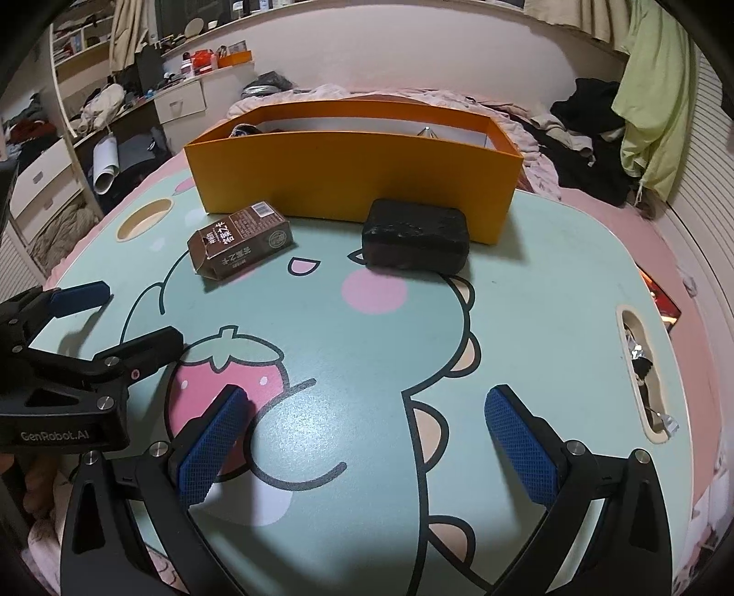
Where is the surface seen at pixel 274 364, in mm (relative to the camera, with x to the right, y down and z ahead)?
(-41, 26, 122)

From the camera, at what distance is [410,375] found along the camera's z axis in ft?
0.391

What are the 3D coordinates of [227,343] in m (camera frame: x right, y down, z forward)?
(-0.069, 0.018, 0.128)

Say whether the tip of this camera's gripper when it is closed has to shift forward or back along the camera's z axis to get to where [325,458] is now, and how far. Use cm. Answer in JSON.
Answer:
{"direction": "back", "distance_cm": 3.3}

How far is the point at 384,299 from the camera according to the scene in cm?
14.6

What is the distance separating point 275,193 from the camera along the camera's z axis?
177 millimetres

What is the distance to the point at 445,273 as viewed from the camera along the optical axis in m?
0.158

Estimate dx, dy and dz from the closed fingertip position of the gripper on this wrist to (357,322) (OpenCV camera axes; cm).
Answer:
(-0.5, -3.0, 0.8)

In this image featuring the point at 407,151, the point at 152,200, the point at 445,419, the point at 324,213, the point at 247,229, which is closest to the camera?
the point at 445,419

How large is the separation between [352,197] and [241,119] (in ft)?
0.530

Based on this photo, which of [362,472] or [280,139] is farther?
[280,139]

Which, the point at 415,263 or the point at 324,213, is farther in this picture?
the point at 324,213

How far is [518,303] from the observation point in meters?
0.144

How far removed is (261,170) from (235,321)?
0.336 ft

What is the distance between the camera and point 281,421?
0.105m

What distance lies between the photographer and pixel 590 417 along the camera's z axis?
0.099m

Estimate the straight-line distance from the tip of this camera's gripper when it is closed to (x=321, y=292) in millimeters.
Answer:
54

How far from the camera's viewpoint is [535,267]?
16.4 centimetres

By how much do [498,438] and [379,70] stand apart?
4.645 ft

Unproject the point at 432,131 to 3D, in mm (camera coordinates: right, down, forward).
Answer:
(61, -162, 219)

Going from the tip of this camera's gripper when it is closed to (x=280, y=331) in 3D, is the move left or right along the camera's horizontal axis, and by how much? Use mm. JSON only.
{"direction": "left", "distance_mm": 43}

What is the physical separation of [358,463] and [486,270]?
13.0 cm

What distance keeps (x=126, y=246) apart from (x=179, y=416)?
0.646 feet

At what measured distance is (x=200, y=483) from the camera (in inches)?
2.43

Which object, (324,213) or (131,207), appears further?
(131,207)

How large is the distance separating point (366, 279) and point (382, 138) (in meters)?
0.079

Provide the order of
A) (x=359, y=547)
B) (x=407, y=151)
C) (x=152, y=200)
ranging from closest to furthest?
1. (x=359, y=547)
2. (x=407, y=151)
3. (x=152, y=200)
